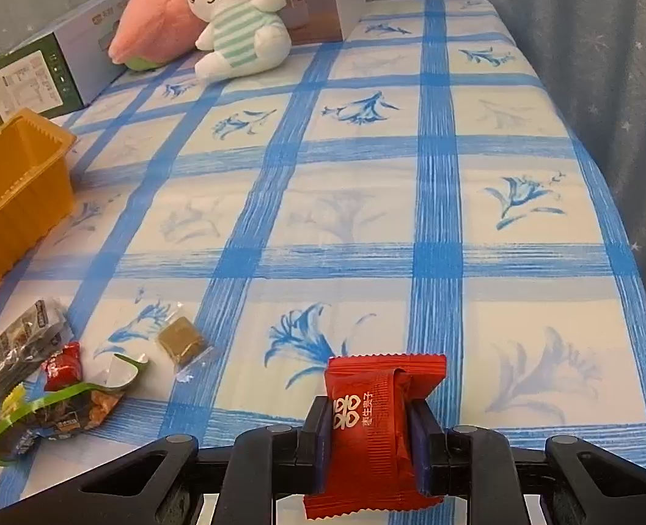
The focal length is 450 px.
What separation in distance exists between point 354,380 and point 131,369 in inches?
5.36

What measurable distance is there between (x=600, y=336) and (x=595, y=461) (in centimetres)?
15.1

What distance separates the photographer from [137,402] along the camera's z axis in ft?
0.757

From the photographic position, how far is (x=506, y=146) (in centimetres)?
30.8

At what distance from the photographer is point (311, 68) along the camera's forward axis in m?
0.458

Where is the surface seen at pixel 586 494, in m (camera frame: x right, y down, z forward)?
(0.043, 0.038, 0.059)

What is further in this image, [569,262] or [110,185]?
[110,185]

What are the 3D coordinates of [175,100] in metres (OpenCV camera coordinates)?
(-0.171, -0.187, 0.485)

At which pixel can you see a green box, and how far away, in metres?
(47,72), 0.519 metres

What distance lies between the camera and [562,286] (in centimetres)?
22.1

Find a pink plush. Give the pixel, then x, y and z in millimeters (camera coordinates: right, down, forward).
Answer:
[155,21], at (-226, -318, 515)

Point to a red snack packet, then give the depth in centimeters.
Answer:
(376,428), 12.4 centimeters

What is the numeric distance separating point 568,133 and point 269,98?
273 mm

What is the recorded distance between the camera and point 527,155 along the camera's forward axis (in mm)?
299

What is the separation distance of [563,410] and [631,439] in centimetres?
3.6

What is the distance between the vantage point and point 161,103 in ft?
1.604

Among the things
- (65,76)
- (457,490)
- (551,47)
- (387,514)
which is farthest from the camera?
(551,47)

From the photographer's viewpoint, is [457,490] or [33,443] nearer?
[457,490]

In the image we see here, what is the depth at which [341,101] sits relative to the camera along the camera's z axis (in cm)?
39.1

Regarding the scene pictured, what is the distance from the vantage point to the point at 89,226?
1.175 feet
